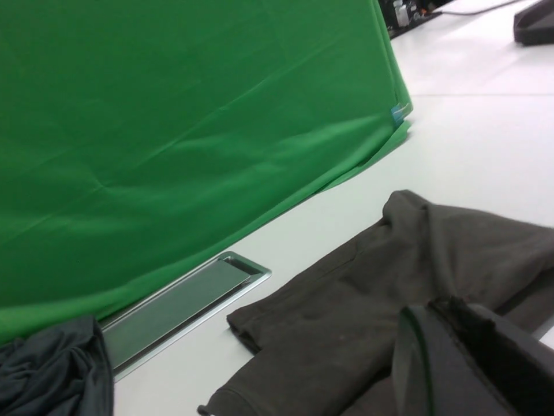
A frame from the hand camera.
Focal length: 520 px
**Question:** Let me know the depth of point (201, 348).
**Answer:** roughly 22 in

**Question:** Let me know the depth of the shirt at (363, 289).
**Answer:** roughly 22 in

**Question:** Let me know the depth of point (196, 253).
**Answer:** roughly 29 in

